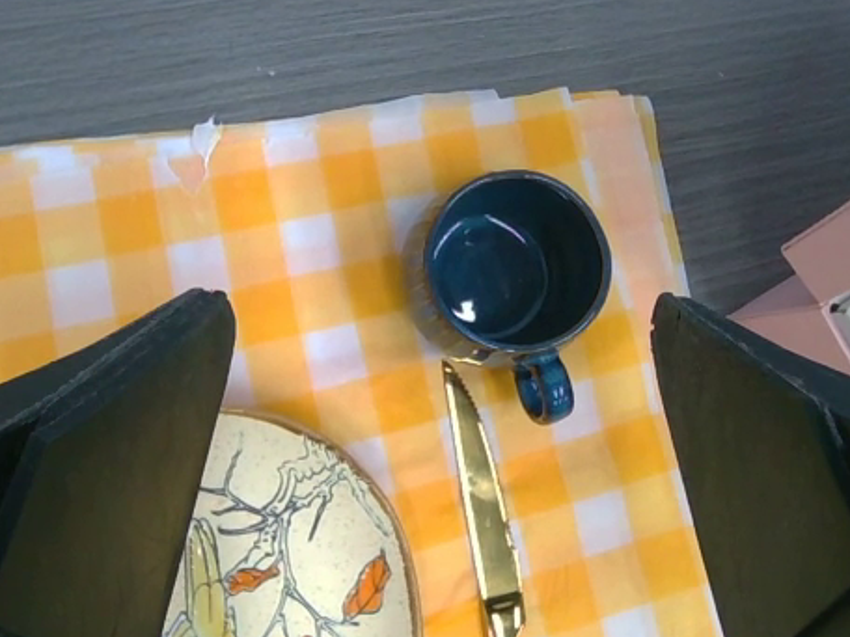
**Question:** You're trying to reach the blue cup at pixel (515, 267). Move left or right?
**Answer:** The answer is right.

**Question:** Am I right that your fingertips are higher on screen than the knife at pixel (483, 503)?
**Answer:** Yes.

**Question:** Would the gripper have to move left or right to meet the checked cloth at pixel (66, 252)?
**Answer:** It's left for the checked cloth at pixel (66, 252).

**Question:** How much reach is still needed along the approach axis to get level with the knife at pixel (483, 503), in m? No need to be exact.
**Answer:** About 0.03 meters along the axis.

